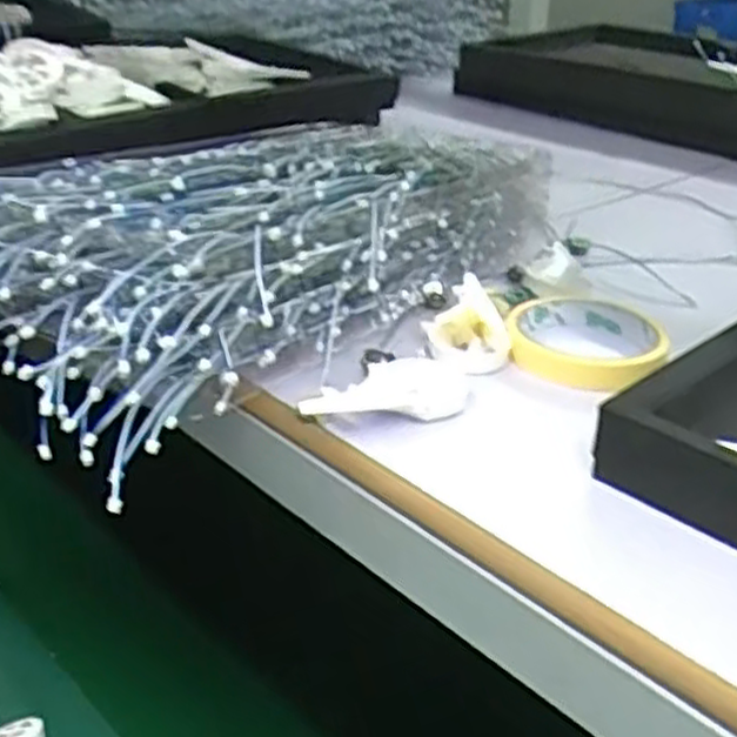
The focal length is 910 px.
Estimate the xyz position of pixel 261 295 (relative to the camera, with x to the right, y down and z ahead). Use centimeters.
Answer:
(-5.0, -3.4, 43.0)

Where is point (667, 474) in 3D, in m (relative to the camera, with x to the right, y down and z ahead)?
(0.125, 0.044, 0.374)

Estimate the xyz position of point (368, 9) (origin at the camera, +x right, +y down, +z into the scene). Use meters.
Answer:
(0.000, -0.440, 1.115)

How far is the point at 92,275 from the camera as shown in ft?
1.435

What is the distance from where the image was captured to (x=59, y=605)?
106.6cm

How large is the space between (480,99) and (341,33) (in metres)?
0.191

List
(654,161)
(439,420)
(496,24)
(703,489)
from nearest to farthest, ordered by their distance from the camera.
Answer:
(703,489), (439,420), (654,161), (496,24)

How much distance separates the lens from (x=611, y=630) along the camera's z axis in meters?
0.320

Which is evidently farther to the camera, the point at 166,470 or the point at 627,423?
the point at 166,470

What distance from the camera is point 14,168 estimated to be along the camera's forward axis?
0.541 meters

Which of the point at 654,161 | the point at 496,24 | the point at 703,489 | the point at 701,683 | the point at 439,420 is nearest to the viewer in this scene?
the point at 701,683

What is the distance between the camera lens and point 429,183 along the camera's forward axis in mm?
546

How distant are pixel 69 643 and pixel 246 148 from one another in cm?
67.0

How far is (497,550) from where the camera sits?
355mm

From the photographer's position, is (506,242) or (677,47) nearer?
(506,242)

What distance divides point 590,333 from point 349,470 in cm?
19.8

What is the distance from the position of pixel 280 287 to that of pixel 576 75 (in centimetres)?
60.7

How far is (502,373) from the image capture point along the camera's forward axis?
1.588ft

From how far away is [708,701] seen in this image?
0.296 metres

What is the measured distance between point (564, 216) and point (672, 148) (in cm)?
25.0

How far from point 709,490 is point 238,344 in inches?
8.74

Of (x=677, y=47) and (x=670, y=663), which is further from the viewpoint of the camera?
(x=677, y=47)

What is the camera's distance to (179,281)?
42.0 cm
